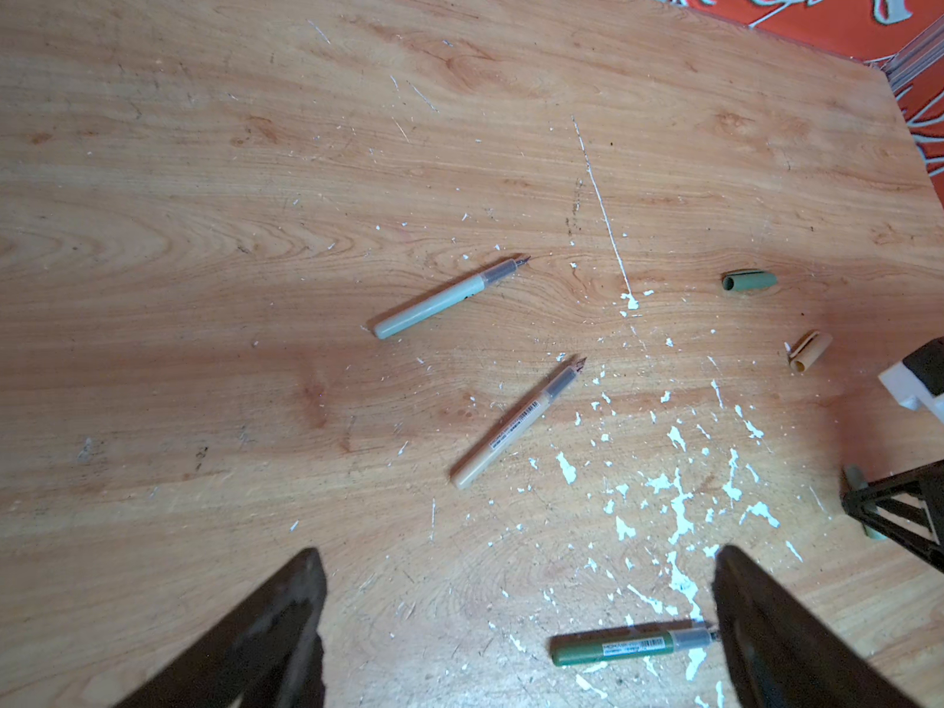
[request] Compared to the dark green cap at pixel (749, 282), does the tan pen at pixel (518, 423) lie to the left or the right in this wrist-camera image?
[reply] Left
[request] Along the horizontal axis, is the end effector left of the dark green pen at pixel (622, 648)?
[reply] Yep
[request] In this wrist-camera image, is the dark green pen at pixel (622, 648) closer to the camera than the dark green cap at pixel (749, 282) or farther from it?
[reply] Closer
[request] When the tan pen at pixel (518, 423) is moved to the dark green pen at pixel (622, 648), is the motion up or down in the image?
[reply] Down
[request] The dark green cap at pixel (749, 282) won't move. To reach it, does the dark green pen at pixel (622, 648) go up or down in the image?
[reply] Up
